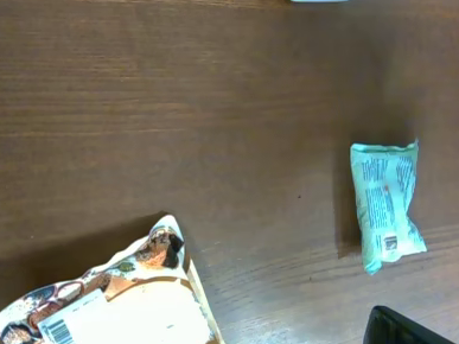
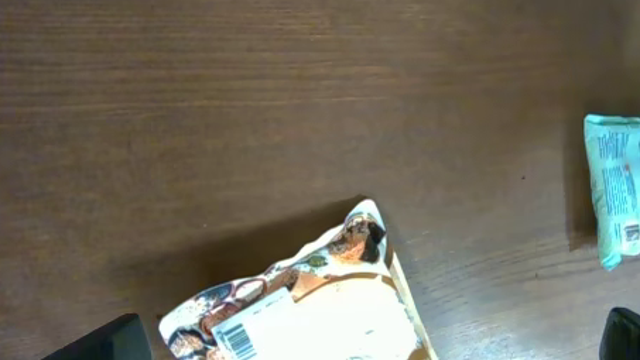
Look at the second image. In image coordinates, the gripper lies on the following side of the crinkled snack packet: left.
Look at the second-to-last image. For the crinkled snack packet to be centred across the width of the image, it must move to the left.
